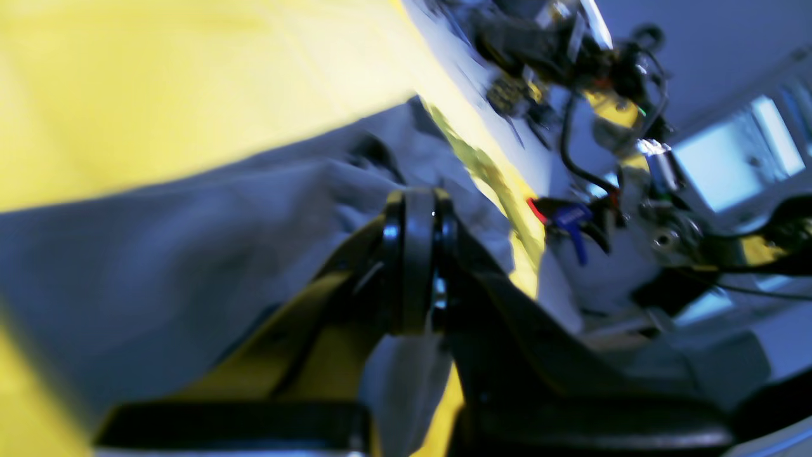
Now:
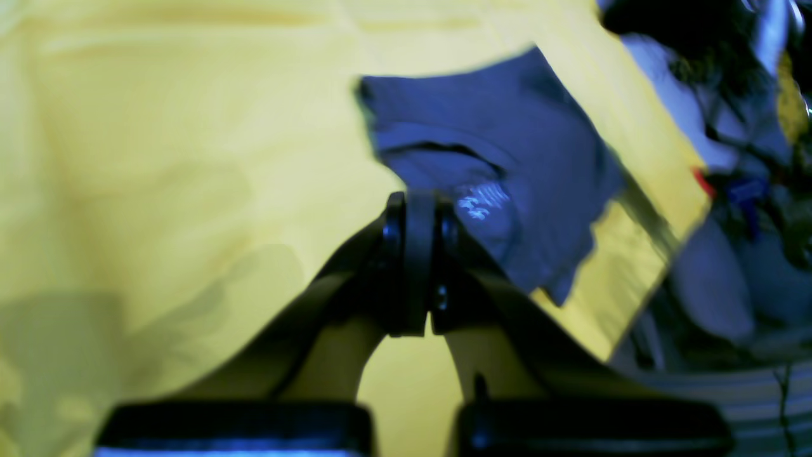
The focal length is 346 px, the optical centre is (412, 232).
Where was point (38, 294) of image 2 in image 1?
out of view
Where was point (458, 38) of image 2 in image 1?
[268, 61]
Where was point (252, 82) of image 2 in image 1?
out of view
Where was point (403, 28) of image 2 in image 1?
[161, 35]
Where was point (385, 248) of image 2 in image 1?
on the gripper
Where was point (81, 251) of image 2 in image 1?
out of view
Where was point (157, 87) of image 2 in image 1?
out of view
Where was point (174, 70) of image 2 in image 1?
out of view
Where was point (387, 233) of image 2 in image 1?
on the gripper
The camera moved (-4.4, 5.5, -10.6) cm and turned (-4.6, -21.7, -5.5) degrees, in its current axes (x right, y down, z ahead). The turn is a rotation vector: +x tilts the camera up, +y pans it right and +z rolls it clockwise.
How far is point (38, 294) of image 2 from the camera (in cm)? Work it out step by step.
Match in image 1: out of view, so can't triangulate
Estimated depth ≈ 14.2 cm
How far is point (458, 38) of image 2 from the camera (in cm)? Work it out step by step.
Match in image 1: (268, 61)
Lens distortion: small
Without the rotation = (268, 61) rotated by (4.6, 21.7, 5.5) degrees = (421, 32)
Disparity in x = 421 − 458 = -37 px
Pixels from centre = 421 − 412 = 9 px
Depth = (focal length × move right − pixels from centre × move ahead) ÷ disparity = (346 × (-4.4) − 9 × (-10.6)) ÷ (-37) = (-1522.4 − (-95.4)) ÷ (-37) = -1427 ÷ (-37) = 38.6 cm
